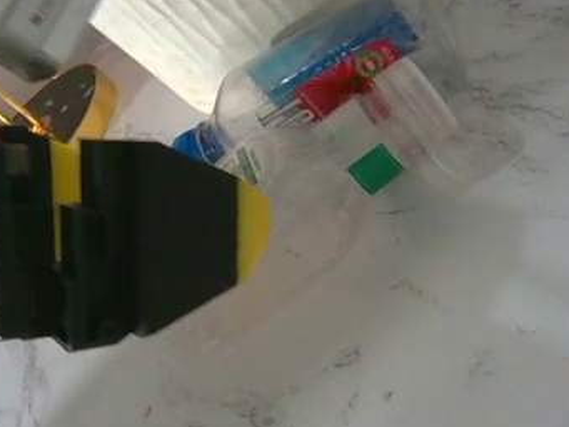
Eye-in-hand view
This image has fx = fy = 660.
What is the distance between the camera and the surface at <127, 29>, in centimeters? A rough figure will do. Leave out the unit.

38

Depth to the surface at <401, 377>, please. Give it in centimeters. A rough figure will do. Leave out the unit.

25

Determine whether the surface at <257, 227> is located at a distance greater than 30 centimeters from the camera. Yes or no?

No

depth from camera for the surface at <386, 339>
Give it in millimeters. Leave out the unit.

264

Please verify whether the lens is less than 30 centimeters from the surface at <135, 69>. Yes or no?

No

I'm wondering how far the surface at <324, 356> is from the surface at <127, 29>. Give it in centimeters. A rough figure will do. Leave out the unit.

22

